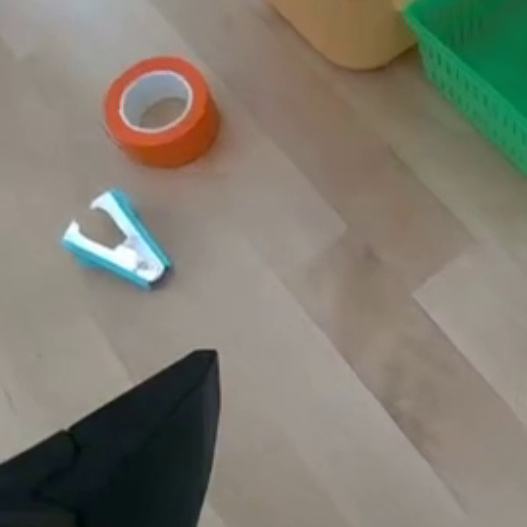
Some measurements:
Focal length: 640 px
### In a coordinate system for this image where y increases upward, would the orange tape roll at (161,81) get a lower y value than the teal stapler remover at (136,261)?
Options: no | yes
no

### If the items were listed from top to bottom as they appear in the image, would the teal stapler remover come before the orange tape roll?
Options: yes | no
no

